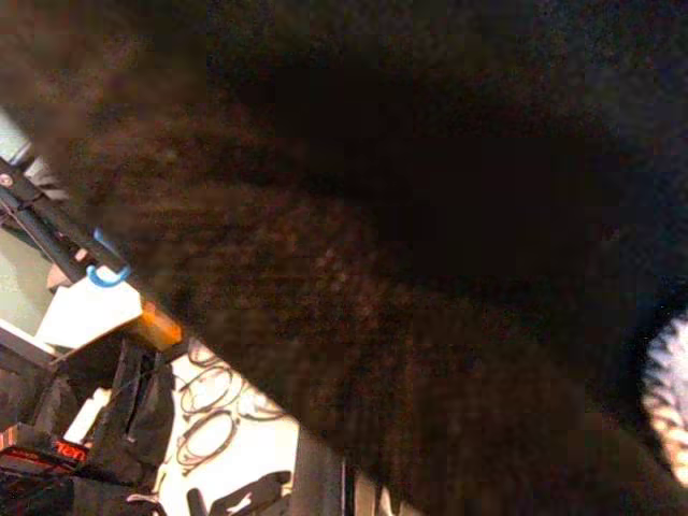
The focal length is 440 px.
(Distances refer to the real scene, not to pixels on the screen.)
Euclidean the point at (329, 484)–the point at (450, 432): 2.2 centimeters.
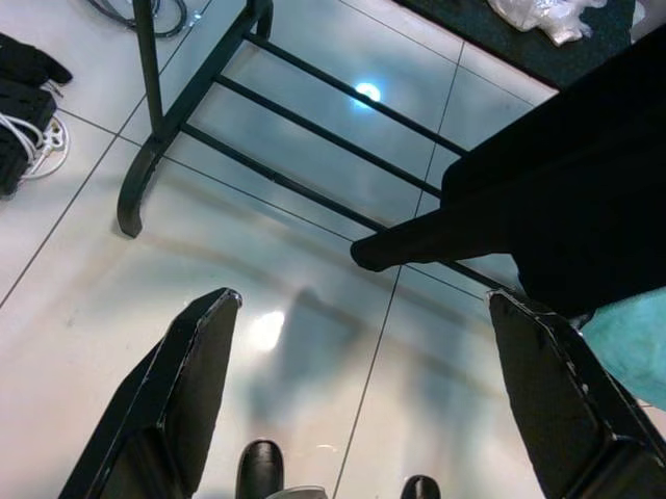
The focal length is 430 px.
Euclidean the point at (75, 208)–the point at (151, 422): 71.2 centimeters.
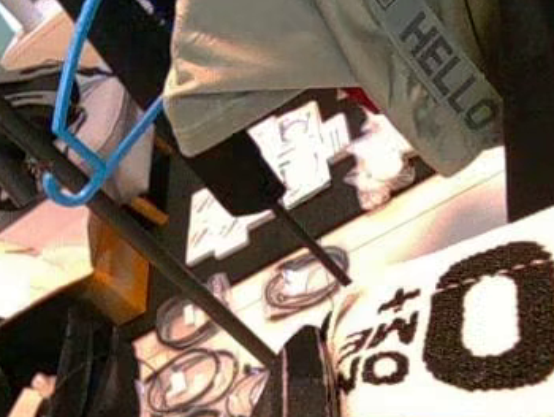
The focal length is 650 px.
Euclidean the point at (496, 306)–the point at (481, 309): 0.2 centimeters.
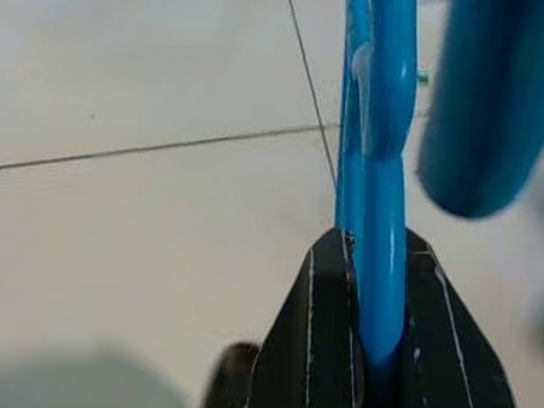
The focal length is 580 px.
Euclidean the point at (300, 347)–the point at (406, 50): 4.0 centimeters.
